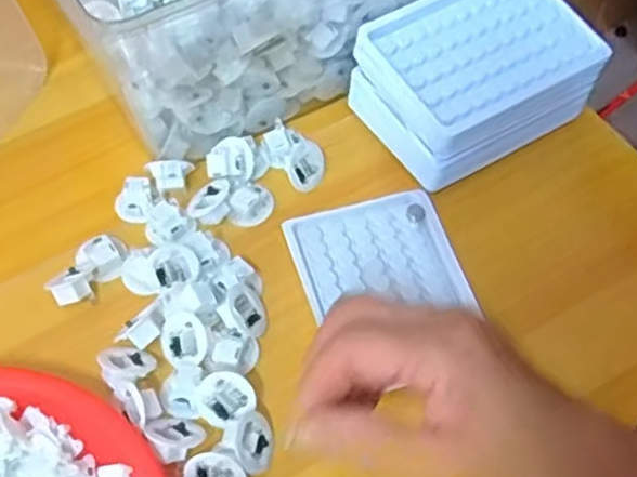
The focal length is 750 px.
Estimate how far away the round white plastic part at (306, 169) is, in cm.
49.8
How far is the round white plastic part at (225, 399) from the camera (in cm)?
41.9
